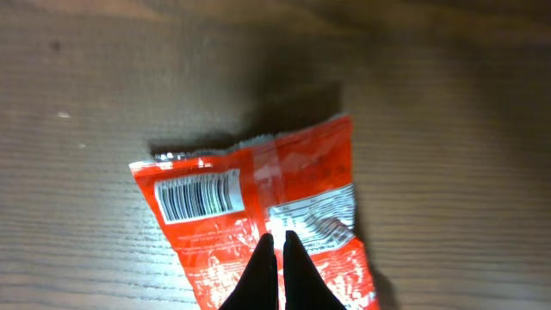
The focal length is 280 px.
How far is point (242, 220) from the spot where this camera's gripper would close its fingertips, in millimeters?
37

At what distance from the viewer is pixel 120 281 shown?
0.555ft

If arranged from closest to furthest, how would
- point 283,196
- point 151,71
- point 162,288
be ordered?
1. point 283,196
2. point 151,71
3. point 162,288

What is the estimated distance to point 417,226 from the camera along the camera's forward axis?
0.176 metres

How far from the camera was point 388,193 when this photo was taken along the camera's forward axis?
17.0 centimetres

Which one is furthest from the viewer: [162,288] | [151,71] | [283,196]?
[162,288]

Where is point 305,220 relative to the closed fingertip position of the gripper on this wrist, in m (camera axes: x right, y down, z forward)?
(0.015, -0.004, 0.035)

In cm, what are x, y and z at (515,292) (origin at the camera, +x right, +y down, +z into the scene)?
(16.6, 9.5, 19.0)

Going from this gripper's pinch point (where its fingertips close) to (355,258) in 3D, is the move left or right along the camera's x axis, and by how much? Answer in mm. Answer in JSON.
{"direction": "right", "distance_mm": 41}

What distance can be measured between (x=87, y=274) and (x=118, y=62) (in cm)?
12.6

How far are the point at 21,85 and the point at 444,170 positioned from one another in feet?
0.798

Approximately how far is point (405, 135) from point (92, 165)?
0.181 meters

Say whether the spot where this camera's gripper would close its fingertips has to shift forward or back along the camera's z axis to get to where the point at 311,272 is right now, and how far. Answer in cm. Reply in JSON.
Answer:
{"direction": "back", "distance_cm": 2.9}

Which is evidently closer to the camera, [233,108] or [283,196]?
[283,196]

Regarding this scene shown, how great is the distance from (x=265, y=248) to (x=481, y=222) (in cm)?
17.0

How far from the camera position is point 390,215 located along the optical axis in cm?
17.3

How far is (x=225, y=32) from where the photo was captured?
0.147 metres

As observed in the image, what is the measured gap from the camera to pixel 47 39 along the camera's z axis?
0.466 feet

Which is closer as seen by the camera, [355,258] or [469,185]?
[355,258]

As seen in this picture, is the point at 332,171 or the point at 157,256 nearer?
the point at 332,171

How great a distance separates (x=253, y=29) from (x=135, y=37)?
62mm

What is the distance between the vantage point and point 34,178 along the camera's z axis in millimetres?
155

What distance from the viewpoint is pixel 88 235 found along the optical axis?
6.40 inches

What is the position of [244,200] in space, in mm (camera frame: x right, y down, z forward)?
(-13, 21, 127)

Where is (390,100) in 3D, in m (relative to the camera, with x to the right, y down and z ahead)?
(0.067, -0.031, 0.160)

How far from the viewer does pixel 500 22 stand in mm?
156

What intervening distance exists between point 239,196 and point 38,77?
125 millimetres
